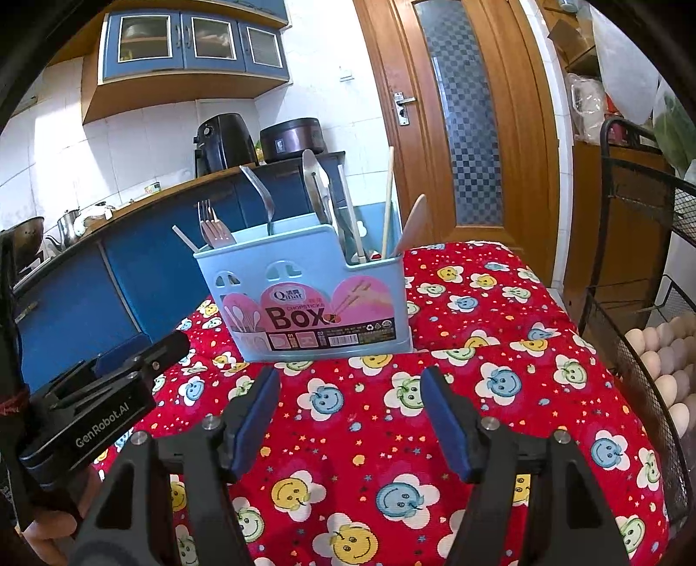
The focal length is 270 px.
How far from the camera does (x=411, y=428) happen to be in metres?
0.177

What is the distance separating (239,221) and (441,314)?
2.392ft

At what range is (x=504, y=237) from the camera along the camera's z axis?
46.57 inches

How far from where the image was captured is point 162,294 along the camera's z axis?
0.567 meters

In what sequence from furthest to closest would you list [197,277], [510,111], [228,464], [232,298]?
1. [510,111]
2. [197,277]
3. [232,298]
4. [228,464]

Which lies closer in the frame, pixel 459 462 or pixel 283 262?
pixel 459 462

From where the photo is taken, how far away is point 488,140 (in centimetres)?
96.5

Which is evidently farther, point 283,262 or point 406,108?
point 406,108

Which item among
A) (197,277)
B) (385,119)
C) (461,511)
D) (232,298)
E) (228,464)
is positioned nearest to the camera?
(228,464)

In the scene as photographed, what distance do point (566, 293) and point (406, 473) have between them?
1365 mm

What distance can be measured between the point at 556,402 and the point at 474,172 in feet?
4.126

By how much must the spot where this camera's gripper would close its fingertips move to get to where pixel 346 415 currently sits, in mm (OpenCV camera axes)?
(-3, 54, 72)

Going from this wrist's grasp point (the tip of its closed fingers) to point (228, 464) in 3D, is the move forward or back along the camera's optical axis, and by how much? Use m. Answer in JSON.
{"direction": "back", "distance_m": 0.069}

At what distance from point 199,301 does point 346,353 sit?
60.6 cm

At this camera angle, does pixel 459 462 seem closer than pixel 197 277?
Yes

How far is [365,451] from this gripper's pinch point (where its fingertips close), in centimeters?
8.1

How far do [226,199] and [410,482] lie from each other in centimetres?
83.9

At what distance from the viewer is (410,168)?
47.21 inches

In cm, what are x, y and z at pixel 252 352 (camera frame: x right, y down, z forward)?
(-10.3, 5.4, 27.1)

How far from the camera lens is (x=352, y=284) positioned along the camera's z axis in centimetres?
21.3

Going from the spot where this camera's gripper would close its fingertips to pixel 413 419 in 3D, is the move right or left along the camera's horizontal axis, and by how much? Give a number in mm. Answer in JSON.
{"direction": "right", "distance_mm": 48}

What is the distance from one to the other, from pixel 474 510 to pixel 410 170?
139.2 centimetres

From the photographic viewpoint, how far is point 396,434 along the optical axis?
176mm

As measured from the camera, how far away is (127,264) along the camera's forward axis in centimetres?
46.7

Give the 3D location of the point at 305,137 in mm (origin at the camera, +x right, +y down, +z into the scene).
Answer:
(-205, -782, 1082)

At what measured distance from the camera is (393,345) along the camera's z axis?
0.244 m

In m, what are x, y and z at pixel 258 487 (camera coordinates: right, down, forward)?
(-0.066, 0.134, 0.151)
